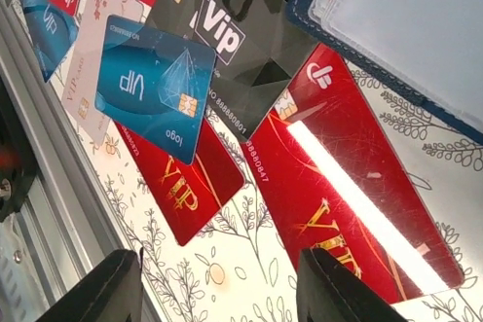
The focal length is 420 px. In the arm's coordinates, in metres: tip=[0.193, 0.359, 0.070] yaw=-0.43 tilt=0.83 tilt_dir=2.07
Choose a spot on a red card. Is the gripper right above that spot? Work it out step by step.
Red card: pixel (347, 208)
Where the gripper would land: (347, 223)
Error right in the image ≈ 0.001 m
Error up in the image ≈ 0.006 m
Image right, in the arm's axes = (cos(yaw), sin(yaw)) = (cos(-0.43), sin(-0.43)) = (0.909, -0.417)
Image up, in the arm's axes = (-sin(yaw), cos(yaw)) = (0.417, 0.909)
Move = error right * image right + error up * image up = 0.001 * (0.909, -0.417) + 0.006 * (0.417, 0.909) = (0.003, 0.005) m
Target = tip + move = (0.193, 0.359) + (0.003, 0.005) = (0.196, 0.364) m
Length of the move = sqrt(0.003^2 + 0.005^2) = 0.006 m
Lined up (within 0.02 m)? 0.006 < 0.02, so yes
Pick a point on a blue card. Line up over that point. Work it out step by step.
Blue card: pixel (155, 65)
Where the gripper would land: (347, 223)
Error right in the image ≈ -0.096 m
Error up in the image ≈ 0.063 m
Image right, in the arm's axes = (cos(yaw), sin(yaw)) = (cos(-0.43), sin(-0.43)) = (0.909, -0.417)
Image up, in the arm's axes = (-sin(yaw), cos(yaw)) = (0.417, 0.909)
Move = error right * image right + error up * image up = -0.096 * (0.909, -0.417) + 0.063 * (0.417, 0.909) = (-0.061, 0.097) m
Target = tip + move = (0.193, 0.359) + (-0.061, 0.097) = (0.132, 0.456) m
Length of the move = sqrt((-0.061)^2 + 0.097^2) = 0.115 m
Lined up before the move (within 0.02 m)? 0.115 >= 0.02, so no
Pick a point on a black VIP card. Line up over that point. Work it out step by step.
Black VIP card: pixel (218, 7)
Where the gripper would land: (347, 223)
Error right in the image ≈ -0.054 m
Error up in the image ≈ 0.083 m
Image right, in the arm's axes = (cos(yaw), sin(yaw)) = (cos(-0.43), sin(-0.43)) = (0.909, -0.417)
Image up, in the arm's axes = (-sin(yaw), cos(yaw)) = (0.417, 0.909)
Move = error right * image right + error up * image up = -0.054 * (0.909, -0.417) + 0.083 * (0.417, 0.909) = (-0.014, 0.098) m
Target = tip + move = (0.193, 0.359) + (-0.014, 0.098) = (0.179, 0.457) m
Length of the move = sqrt((-0.014)^2 + 0.098^2) = 0.099 m
Lined up before the move (within 0.02 m)? 0.099 >= 0.02, so no
